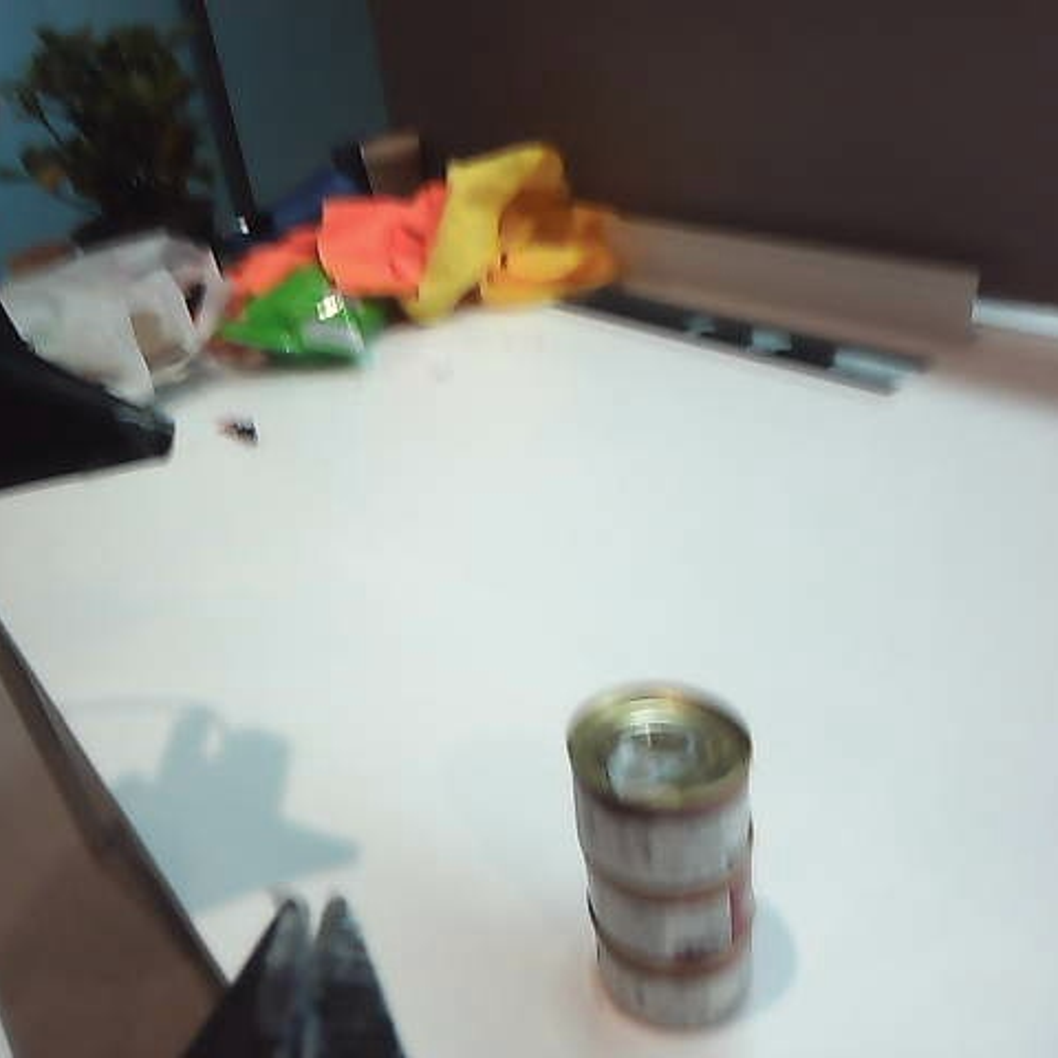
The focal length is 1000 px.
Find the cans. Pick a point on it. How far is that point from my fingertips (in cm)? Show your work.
Where the fingertips would meet: pixel (320, 916), depth ≈ 9.6 cm
Cans: pixel (660, 856), depth ≈ 29.3 cm
Forward = object depth − fingertip depth = 29.3 − 9.6 = 19.7 cm
Right of the fingertips ≈ 8.1 cm
Down from the fingertips ≈ 5.9 cm
Straight-line distance = √(forward² + right² + down²) = √(19.7² + 8.1² + 5.9²) = 22.1 cm
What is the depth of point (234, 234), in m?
1.047
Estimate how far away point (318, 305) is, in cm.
90.3
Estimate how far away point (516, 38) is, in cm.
99.1
